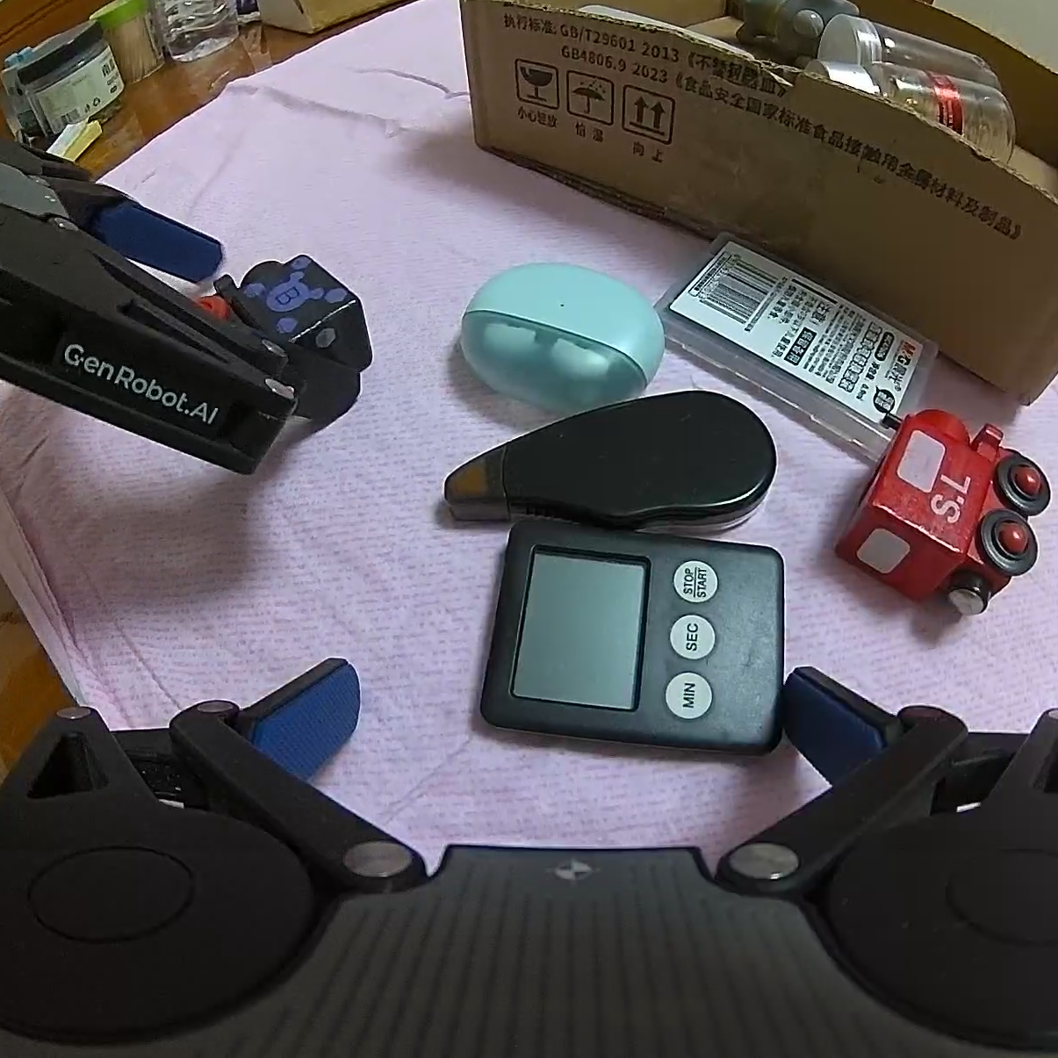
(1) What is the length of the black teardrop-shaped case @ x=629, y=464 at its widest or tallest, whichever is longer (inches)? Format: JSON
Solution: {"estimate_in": 3.1}
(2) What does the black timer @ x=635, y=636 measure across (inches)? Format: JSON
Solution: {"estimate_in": 2.7}
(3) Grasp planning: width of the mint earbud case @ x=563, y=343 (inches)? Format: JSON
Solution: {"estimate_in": 2.3}
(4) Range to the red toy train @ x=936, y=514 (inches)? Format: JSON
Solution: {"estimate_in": 5.6}
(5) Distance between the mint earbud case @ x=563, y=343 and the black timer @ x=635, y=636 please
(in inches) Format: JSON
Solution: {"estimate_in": 3.2}
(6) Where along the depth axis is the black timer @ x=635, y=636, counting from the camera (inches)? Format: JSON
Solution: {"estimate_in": 5.8}
